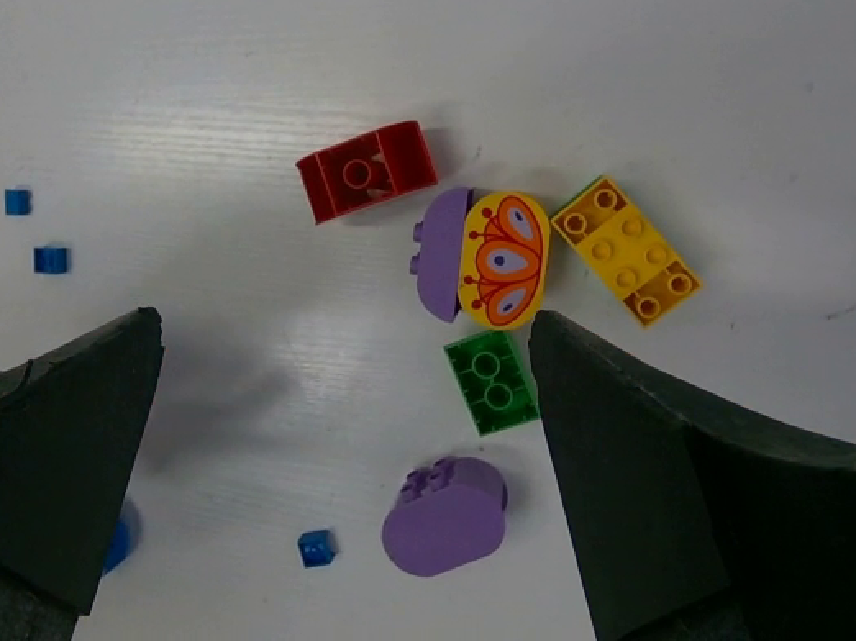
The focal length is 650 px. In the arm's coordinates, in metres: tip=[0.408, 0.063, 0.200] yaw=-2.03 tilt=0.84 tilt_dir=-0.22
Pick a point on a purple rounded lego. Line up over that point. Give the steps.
Purple rounded lego: pixel (445, 525)
Where the gripper would land: (444, 262)
Error right in the picture ~ 0.001 m
Error up in the picture ~ -0.128 m
Picture right, in the arm's axes = (cos(yaw), sin(yaw)) = (cos(-2.03), sin(-2.03)) = (-0.443, -0.896)
Picture up, in the arm's axes = (-sin(yaw), cos(yaw)) = (0.896, -0.443)
Move = error right * picture right + error up * picture up = 0.001 * (-0.443, -0.896) + (-0.128) * (0.896, -0.443) = (-0.115, 0.056) m
New position = tip + move = (0.408, 0.063) + (-0.115, 0.056) = (0.293, 0.119) m
Length of the move = sqrt((-0.115)**2 + 0.056**2) = 0.128 m
Lined up to begin with (within 0.02 m)? 0.128 >= 0.02, so no
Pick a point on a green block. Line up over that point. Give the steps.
Green block: pixel (500, 394)
Where the gripper would land: (444, 262)
Error right in the picture ~ 0.026 m
Error up in the picture ~ -0.065 m
Picture right, in the arm's axes = (cos(yaw), sin(yaw)) = (cos(-2.03), sin(-2.03)) = (-0.443, -0.896)
Picture up, in the arm's axes = (-sin(yaw), cos(yaw)) = (0.896, -0.443)
Move = error right * picture right + error up * picture up = 0.026 * (-0.443, -0.896) + (-0.065) * (0.896, -0.443) = (-0.070, 0.005) m
New position = tip + move = (0.408, 0.063) + (-0.070, 0.005) = (0.338, 0.068) m
Length of the move = sqrt((-0.070)**2 + 0.005**2) = 0.070 m
Lined up to begin with (within 0.02 m)? 0.070 >= 0.02, so no
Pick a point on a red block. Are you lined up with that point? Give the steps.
Red block: pixel (382, 164)
Where the gripper would land: (444, 262)
Error right in the picture ~ -0.028 m
Error up in the picture ~ 0.045 m
Picture right, in the arm's axes = (cos(yaw), sin(yaw)) = (cos(-2.03), sin(-2.03)) = (-0.443, -0.896)
Picture up, in the arm's axes = (-sin(yaw), cos(yaw)) = (0.896, -0.443)
Move = error right * picture right + error up * picture up = -0.028 * (-0.443, -0.896) + 0.045 * (0.896, -0.443) = (0.053, 0.005) m
New position = tip + move = (0.408, 0.063) + (0.053, 0.005) = (0.461, 0.068) m
Length of the move = sqrt(0.053**2 + 0.005**2) = 0.053 m
Lined up (within 0.02 m)? 0.053 >= 0.02, so no
